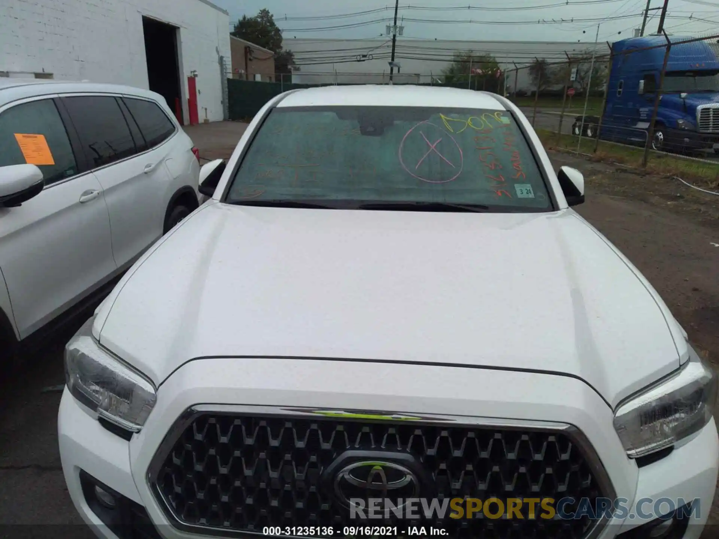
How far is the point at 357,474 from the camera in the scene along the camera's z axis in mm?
1379

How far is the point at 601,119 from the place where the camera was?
1466cm

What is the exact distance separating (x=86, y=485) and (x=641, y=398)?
5.52 feet

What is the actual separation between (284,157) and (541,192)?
1.33 meters

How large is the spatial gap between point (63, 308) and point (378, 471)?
250 cm

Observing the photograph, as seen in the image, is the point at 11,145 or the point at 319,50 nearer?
the point at 11,145

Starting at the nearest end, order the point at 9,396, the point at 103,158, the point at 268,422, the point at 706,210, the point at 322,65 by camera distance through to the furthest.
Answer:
1. the point at 268,422
2. the point at 9,396
3. the point at 103,158
4. the point at 706,210
5. the point at 322,65

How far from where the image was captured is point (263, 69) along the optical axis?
48469mm

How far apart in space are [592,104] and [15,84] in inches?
1035

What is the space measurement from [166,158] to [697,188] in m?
8.70

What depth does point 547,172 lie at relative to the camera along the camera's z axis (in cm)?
274

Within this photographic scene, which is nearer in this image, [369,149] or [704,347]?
[369,149]

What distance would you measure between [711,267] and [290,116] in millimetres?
4816

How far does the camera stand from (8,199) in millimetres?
2652

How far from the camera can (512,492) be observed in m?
1.40

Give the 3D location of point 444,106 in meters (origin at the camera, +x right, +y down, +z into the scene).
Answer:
(0.48, -0.92, 3.03)

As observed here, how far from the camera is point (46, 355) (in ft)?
11.7

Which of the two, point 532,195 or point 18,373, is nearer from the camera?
point 532,195

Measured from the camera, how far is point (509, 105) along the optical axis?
127 inches

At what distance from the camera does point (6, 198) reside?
2.64m

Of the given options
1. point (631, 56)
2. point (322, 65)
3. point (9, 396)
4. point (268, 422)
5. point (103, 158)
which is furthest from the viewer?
point (322, 65)

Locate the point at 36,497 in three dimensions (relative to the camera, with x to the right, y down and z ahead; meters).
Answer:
(-1.44, 1.02, 2.39)

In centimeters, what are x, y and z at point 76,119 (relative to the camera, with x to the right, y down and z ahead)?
(-190, -101, 359)
